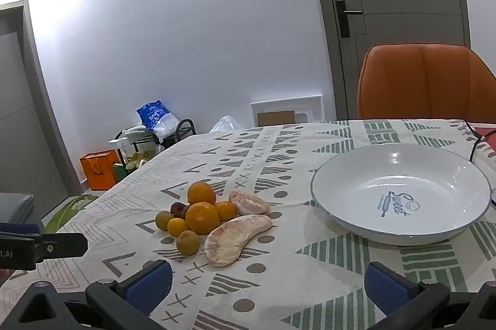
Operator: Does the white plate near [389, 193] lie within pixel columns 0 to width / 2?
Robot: No.
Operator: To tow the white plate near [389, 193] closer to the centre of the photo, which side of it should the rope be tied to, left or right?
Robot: Left.
